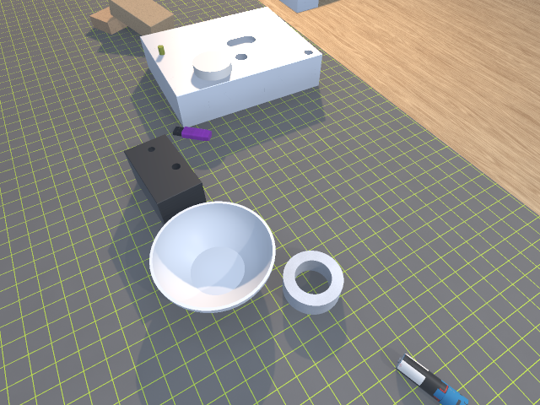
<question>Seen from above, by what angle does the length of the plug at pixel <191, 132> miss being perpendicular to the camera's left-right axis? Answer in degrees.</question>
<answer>78</answer>
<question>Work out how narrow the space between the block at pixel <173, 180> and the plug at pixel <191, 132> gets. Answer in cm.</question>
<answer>4.6</answer>
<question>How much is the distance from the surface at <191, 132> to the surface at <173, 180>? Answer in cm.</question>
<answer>12.1</answer>
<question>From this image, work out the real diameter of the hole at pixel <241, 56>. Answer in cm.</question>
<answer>1.6</answer>
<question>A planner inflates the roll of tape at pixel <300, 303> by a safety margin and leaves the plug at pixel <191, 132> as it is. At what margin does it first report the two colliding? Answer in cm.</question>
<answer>19.5</answer>
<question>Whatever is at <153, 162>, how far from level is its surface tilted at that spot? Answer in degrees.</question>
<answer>0</answer>
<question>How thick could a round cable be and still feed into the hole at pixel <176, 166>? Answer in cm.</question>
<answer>0.9</answer>
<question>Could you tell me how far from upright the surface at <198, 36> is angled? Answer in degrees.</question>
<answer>90</answer>
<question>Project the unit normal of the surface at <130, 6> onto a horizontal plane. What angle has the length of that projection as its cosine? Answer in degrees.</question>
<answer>76</answer>
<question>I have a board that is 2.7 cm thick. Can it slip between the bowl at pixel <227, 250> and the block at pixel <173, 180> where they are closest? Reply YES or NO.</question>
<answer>NO</answer>
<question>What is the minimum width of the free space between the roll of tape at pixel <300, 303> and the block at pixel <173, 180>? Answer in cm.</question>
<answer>10.4</answer>
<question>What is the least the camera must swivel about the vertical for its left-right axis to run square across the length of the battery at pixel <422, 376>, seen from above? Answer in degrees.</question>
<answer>50</answer>
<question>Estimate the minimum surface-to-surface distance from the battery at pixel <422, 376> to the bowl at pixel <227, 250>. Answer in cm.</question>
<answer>11.7</answer>
